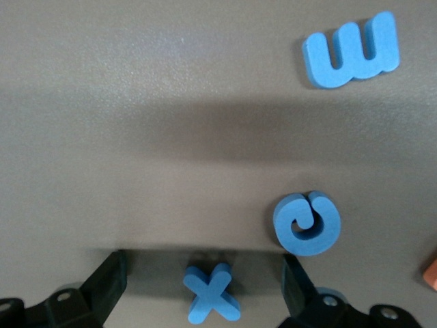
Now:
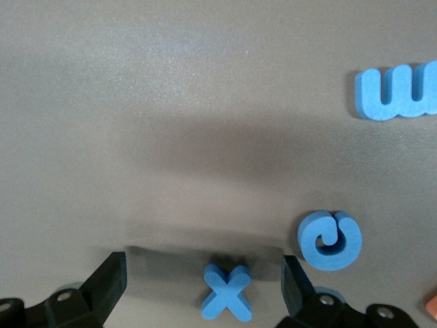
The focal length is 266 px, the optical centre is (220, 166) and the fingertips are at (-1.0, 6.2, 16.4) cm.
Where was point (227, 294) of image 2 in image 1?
[211, 295]
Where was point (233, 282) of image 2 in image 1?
[213, 282]
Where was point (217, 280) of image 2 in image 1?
[197, 283]
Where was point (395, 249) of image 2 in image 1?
[379, 221]
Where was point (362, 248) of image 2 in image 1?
[343, 226]
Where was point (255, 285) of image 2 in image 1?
[239, 282]
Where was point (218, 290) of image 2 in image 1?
[200, 292]
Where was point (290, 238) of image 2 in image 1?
[267, 227]
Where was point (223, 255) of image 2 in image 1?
[202, 255]
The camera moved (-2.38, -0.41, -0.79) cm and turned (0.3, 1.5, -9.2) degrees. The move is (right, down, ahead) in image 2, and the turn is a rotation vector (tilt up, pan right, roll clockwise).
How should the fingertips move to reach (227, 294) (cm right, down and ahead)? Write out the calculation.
In image 1: (211, 295)
Lens distortion: small
Corrected for the turn = (211, 295) rotated by (-0.3, -1.5, 9.2) degrees = (183, 293)
Parallax in x = 183 - 227 = -44 px
Pixels from centre = 183 - 220 = -37 px
Depth = (focal length × move right - pixels from centre × move ahead) / parallax = (266 × (-2.38) - (-37) × (-0.79)) / (-44) = (-633.08 - 29.23) / (-44) = -662.31 / (-44) = 15.1 cm
Right of the camera = (x - centre x) × depth / focal length = (227 - 220) × 15.1 / 266 = 0.4 cm
Down from the camera = (y - centre y) × depth / focal length = (294 - 166) × 15.1 / 266 = 7.3 cm
Offset = (right, down, depth) - fingertips = (0.4, 7.3, 15.1) - (-1.0, 6.2, 16.4) = (1.4, 1.1, -1.3) cm
If I closed now, would that point be between the fingertips? yes
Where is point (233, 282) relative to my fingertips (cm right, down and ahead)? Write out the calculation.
In image 1: (213, 282)
Lens distortion: small
Corrected for the turn = (213, 282) rotated by (-0.3, -1.5, 9.2) degrees = (187, 281)
Parallax in x = 187 - 233 = -46 px
Pixels from centre = 187 - 220 = -33 px
Depth = (focal length × move right - pixels from centre × move ahead) / parallax = (266 × (-2.38) - (-33) × (-0.79)) / (-46) = (-633.08 - 26.07) / (-46) = -659.15 / (-46) = 14.3 cm
Right of the camera = (x - centre x) × depth / focal length = (233 - 220) × 14.3 / 266 = 0.7 cm
Down from the camera = (y - centre y) × depth / focal length = (282 - 166) × 14.3 / 266 = 6.2 cm
Offset = (right, down, depth) - fingertips = (0.7, 6.2, 14.3) - (-1.0, 6.2, 16.4) = (1.7, 0.0, -2.1) cm
If I closed now, would that point be between the fingertips? yes
